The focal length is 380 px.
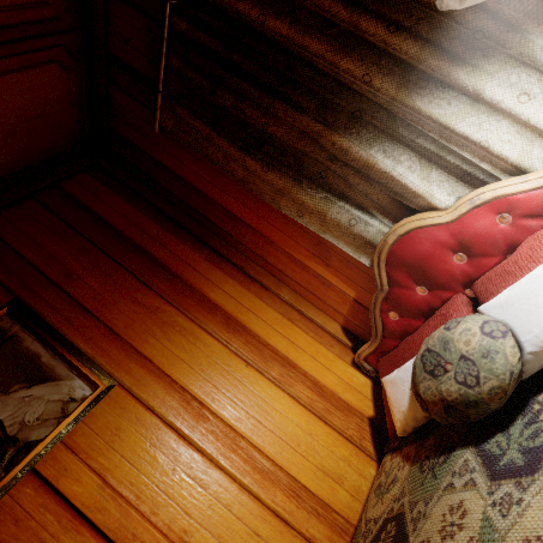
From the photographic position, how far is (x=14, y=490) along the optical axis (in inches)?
54.4

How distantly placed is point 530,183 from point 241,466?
1.51 meters

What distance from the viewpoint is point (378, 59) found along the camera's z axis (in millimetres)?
1285

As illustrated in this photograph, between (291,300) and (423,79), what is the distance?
4.42 feet

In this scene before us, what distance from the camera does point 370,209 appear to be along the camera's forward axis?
1.63 metres

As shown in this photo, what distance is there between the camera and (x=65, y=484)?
1438 millimetres

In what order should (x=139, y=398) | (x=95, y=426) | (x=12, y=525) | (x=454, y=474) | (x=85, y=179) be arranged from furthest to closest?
(x=85, y=179), (x=139, y=398), (x=95, y=426), (x=12, y=525), (x=454, y=474)

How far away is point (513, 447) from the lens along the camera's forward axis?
1.05m

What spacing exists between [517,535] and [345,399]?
115 centimetres

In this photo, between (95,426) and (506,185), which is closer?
(506,185)

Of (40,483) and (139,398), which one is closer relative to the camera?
(40,483)

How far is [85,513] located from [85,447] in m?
0.22

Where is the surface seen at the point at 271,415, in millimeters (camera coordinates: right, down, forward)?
(-1, 675, 1831)

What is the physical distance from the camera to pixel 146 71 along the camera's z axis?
1.92 metres

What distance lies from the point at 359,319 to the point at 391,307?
1.39 feet

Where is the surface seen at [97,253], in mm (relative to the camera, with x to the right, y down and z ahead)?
(-941, -100, 2056)

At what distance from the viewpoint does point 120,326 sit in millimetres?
1857

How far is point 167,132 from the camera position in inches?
76.0

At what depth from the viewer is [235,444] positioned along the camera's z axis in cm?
171

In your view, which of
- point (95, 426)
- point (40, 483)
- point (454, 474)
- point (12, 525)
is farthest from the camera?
point (95, 426)

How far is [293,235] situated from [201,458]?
114cm

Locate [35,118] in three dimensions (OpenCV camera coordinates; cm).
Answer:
(-126, -82, 201)

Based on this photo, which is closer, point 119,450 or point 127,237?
point 119,450
